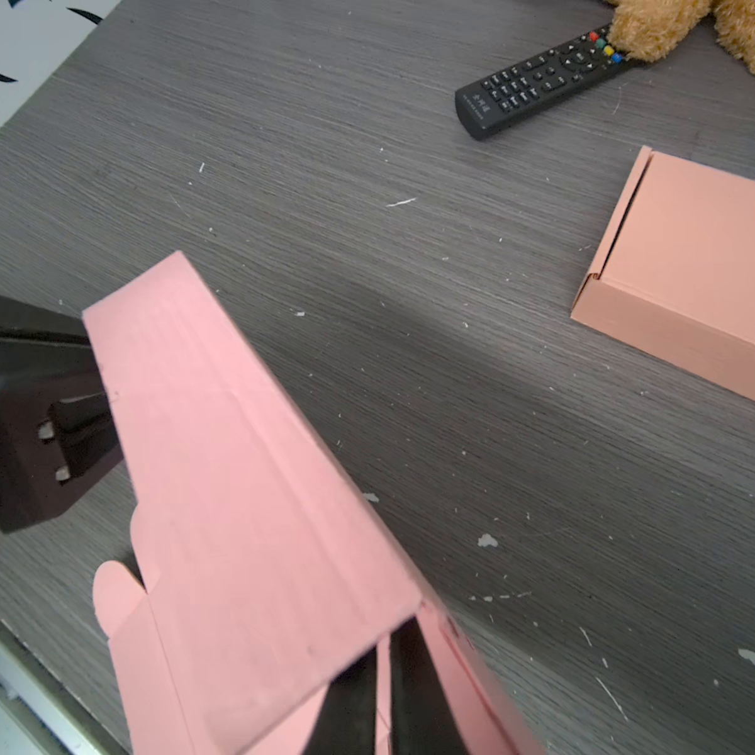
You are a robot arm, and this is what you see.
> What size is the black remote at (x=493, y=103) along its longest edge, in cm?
about 13.9 centimetres
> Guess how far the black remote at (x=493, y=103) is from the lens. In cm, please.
about 32.8 centimetres
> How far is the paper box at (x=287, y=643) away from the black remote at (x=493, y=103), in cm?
about 36.6 centimetres
